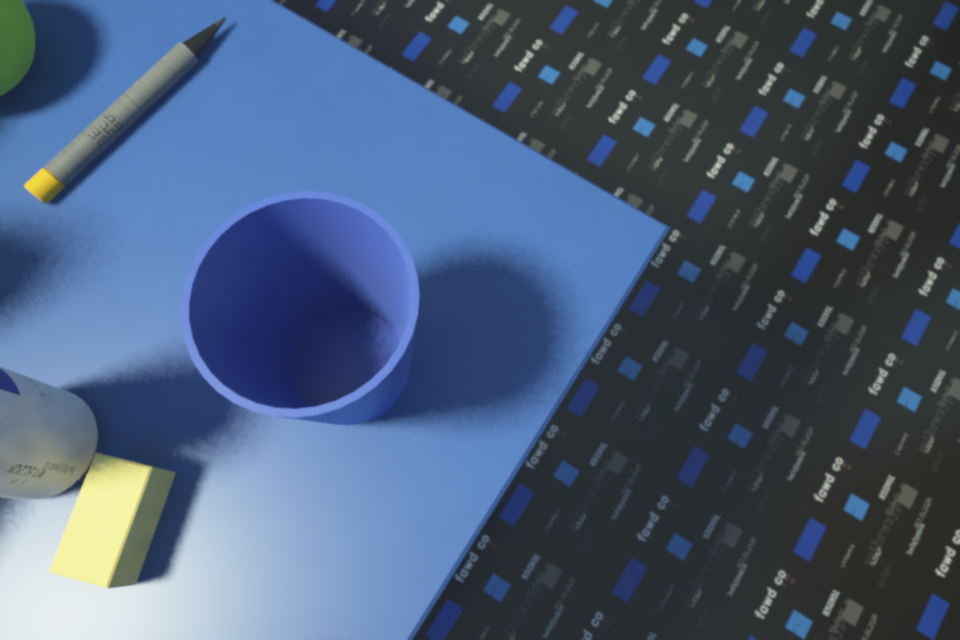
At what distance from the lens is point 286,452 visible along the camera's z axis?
1.176 ft

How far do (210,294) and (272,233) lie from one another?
3.5cm

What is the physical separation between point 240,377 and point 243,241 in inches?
2.11

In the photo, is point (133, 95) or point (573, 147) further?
point (573, 147)

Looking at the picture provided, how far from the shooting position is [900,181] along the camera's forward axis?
1.246m

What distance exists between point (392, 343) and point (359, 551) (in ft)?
0.329

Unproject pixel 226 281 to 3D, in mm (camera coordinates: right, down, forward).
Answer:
(-101, -15, 294)

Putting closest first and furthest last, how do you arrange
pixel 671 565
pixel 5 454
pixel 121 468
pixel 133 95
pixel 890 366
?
pixel 5 454, pixel 121 468, pixel 133 95, pixel 671 565, pixel 890 366

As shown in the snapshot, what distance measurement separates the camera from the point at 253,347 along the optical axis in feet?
1.057

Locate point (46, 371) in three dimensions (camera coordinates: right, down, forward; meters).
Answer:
(-0.217, 0.026, 0.370)

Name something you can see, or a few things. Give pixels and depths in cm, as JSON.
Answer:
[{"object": "block", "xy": [112, 522], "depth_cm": 32.2}]

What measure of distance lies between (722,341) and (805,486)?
0.809ft

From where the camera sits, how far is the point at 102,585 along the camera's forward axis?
315mm

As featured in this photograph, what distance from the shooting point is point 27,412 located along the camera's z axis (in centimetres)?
30.1

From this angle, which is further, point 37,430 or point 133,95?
point 133,95

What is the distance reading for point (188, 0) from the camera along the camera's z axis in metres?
0.434

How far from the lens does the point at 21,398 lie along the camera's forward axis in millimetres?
300

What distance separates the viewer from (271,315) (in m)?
0.336
